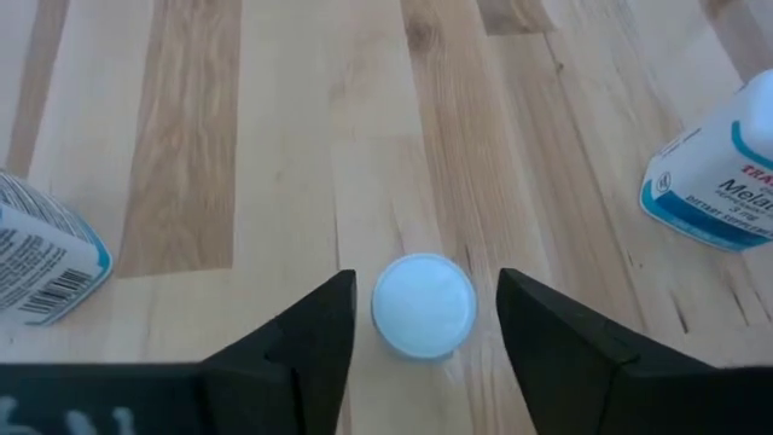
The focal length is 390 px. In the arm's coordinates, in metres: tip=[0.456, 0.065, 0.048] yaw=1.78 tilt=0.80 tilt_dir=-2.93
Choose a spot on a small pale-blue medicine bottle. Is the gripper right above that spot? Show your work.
Small pale-blue medicine bottle: at (423, 306)
Where the gripper would land: (434, 289)
Offset right in the image ≈ -0.004 m
Offset up in the image ≈ -0.007 m
Image right, in the arm's axes = (cos(yaw), sin(yaw)) = (cos(1.78), sin(1.78)) = (-0.208, 0.978)
Image up, in the arm's axes = (-sin(yaw), cos(yaw)) = (-0.978, -0.208)
Move = offset right · image right + offset up · image up = -0.004 · (-0.208, 0.978) + (-0.007) · (-0.978, -0.208) = (0.008, -0.002) m
New position = tip + move = (0.456, 0.065) + (0.008, -0.002) = (0.464, 0.063) m
Distance to move = √(0.008² + (-0.002)²) = 0.008 m
Lined up (within 0.02 m)? 0.008 < 0.02, so yes
